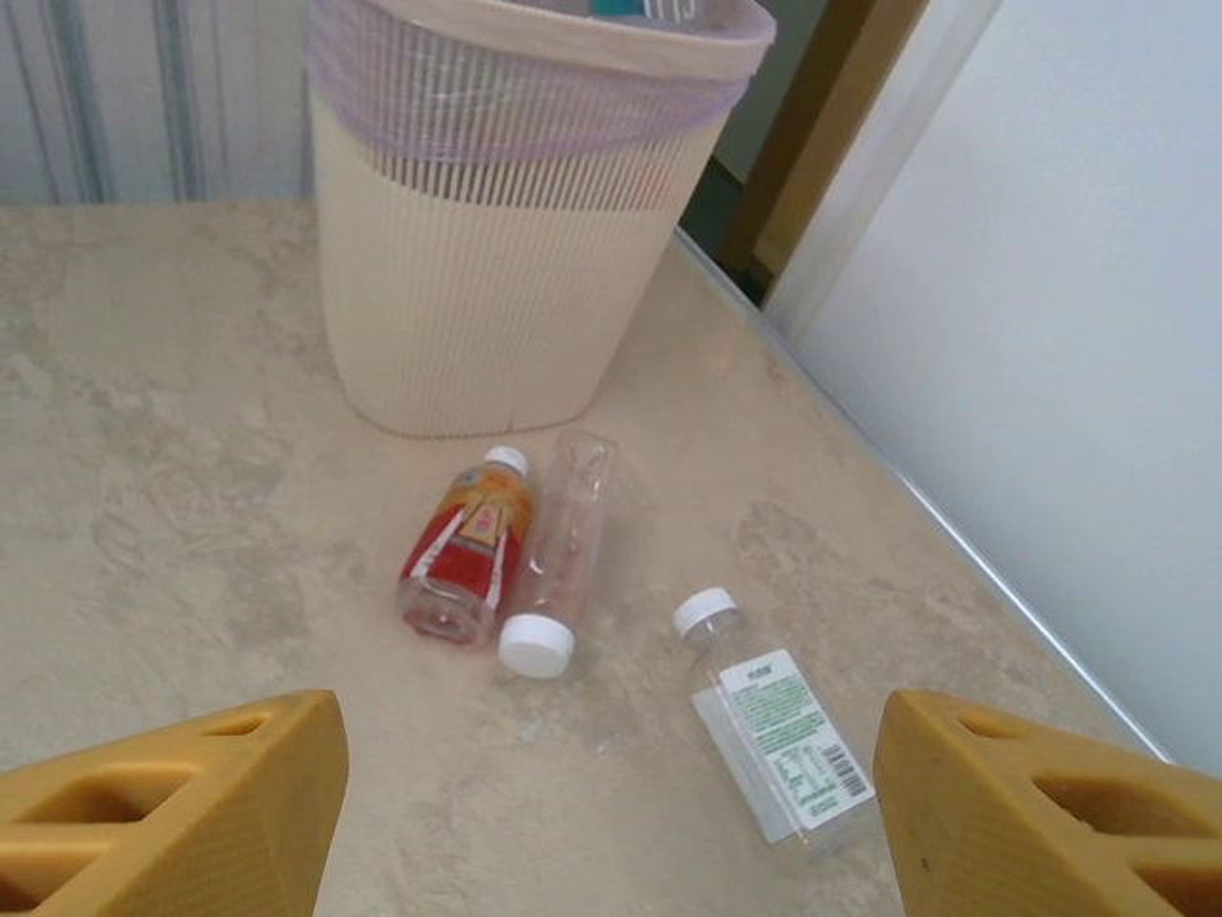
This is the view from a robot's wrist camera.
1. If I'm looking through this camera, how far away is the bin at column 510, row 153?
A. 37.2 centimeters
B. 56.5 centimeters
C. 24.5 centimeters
A
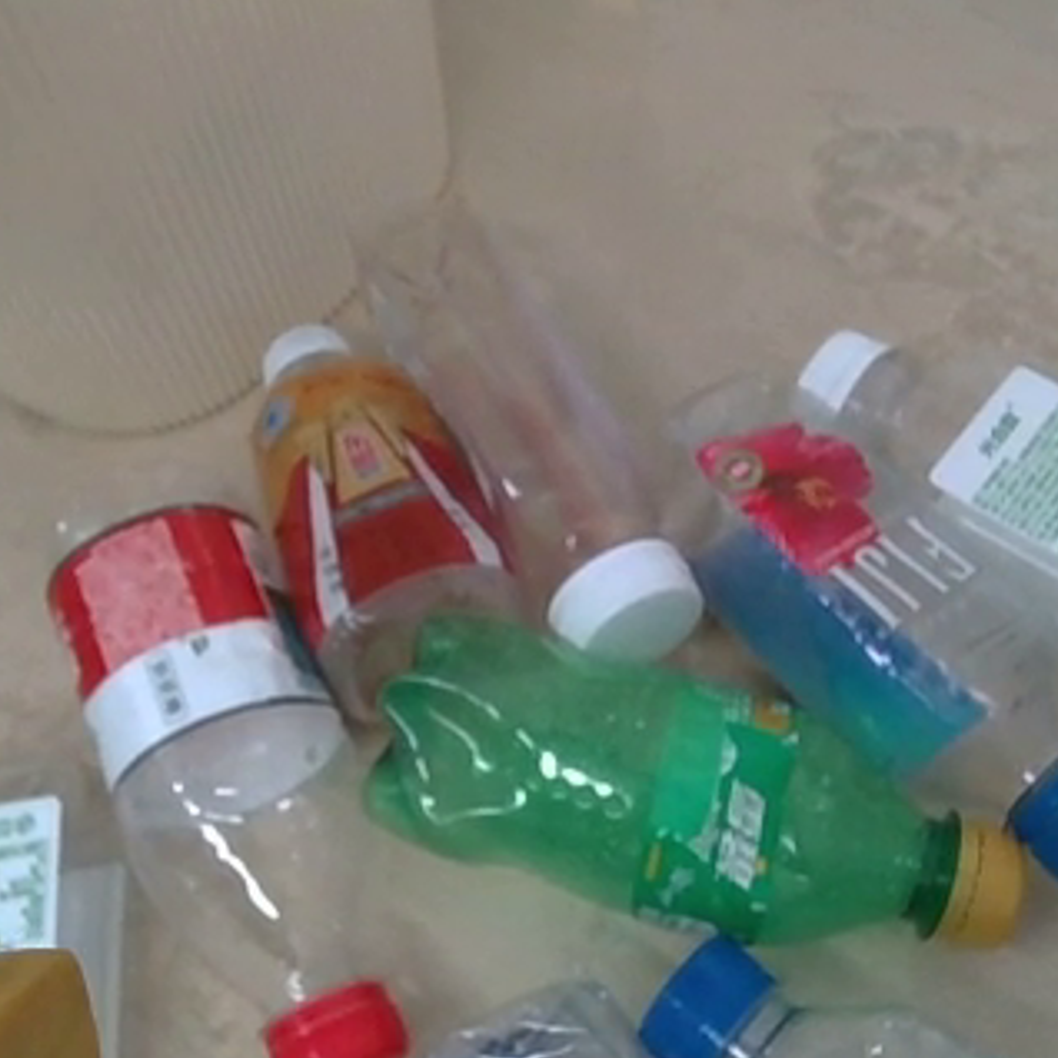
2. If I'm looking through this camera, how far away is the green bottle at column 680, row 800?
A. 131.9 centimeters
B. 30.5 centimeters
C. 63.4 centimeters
B
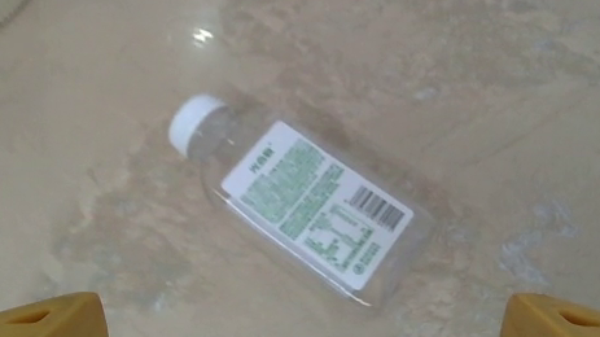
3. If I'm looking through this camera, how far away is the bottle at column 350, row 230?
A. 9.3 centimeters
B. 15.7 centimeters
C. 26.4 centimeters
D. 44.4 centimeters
C
